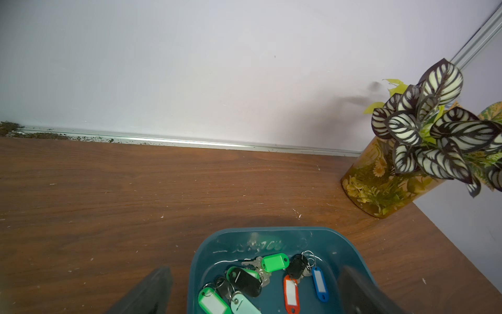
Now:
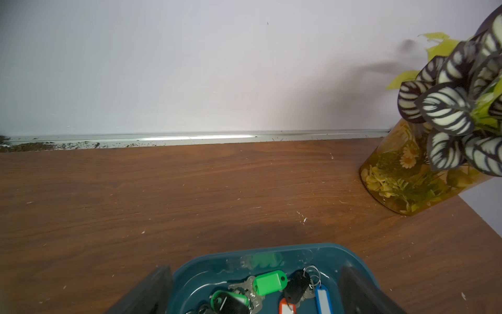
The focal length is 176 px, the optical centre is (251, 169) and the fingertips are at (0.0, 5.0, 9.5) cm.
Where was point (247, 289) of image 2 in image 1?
[257, 266]
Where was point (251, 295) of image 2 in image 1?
[260, 271]
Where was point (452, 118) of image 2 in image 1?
[408, 134]
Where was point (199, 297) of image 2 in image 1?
[215, 272]
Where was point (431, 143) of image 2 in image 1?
[395, 153]
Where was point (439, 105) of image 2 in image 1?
[399, 125]
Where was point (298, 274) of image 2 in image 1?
[297, 257]
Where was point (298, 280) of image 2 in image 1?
[297, 262]
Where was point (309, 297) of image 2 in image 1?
[307, 275]
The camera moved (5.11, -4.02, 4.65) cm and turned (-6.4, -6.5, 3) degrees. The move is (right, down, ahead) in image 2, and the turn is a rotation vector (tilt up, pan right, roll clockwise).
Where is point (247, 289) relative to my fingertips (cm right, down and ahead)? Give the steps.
In image 1: (257, 266)
Lens distortion: small
With the camera's turn undone = (257, 266) rotated by (6.4, 6.5, -3) degrees = (281, 242)
Disparity in y = 242 - 289 = -47 px
Pixels from centre = 242 - 169 = 73 px
Depth = (focal length * move down - pixels from centre * move ahead) / disparity = (176 * (-4.02) - 73 * 4.65) / (-47) = (-707.52 - 339.45) / (-47) = -1046.97 / (-47) = 22.3 cm
Right of the camera: about -0.5 cm
Down from the camera: about 14.2 cm
From the fingertips = (right, down, depth) - fingertips = (-0.5, 14.2, 22.3) - (0.0, 5.0, 9.5) = (-0.5, 9.2, 12.8) cm
Between the fingers? no
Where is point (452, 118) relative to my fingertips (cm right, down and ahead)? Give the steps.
In image 1: (408, 134)
Lens distortion: small
With the camera's turn undone = (408, 134) rotated by (6.4, 6.5, -3) degrees = (452, 97)
Disparity in y = 97 - 118 = -21 px
Pixels from centre = 97 - 169 = -72 px
Depth = (focal length * move down - pixels from centre * move ahead) / disparity = (176 * (-4.02) - (-72) * 4.65) / (-21) = (-707.52 - (-334.8)) / (-21) = -372.72 / (-21) = 17.7 cm
Right of the camera: about 20.3 cm
Down from the camera: about -4.9 cm
From the fingertips = (right, down, depth) - fingertips = (20.3, -4.9, 17.7) - (0.0, 5.0, 9.5) = (20.3, -9.9, 8.2) cm
Between the fingers? no
